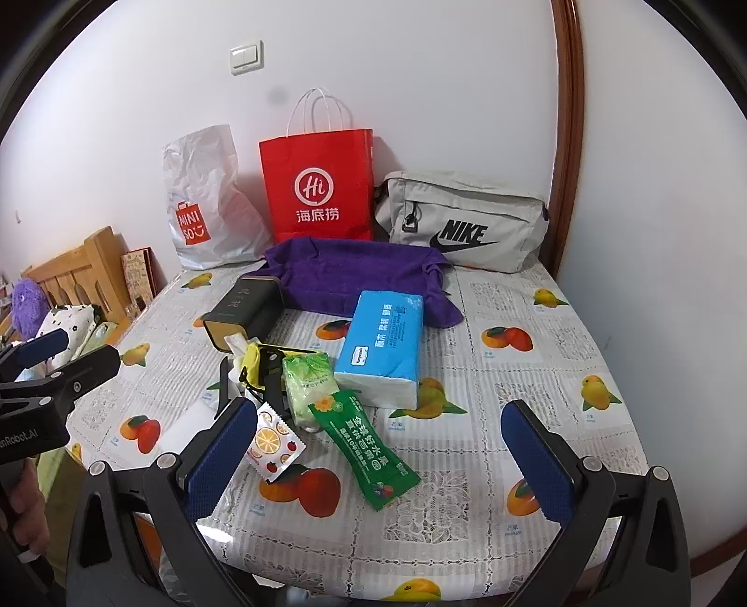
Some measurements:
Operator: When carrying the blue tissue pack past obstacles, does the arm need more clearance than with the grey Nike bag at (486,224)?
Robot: No.
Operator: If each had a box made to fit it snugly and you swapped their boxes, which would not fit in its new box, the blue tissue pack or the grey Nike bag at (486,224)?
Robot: The grey Nike bag.
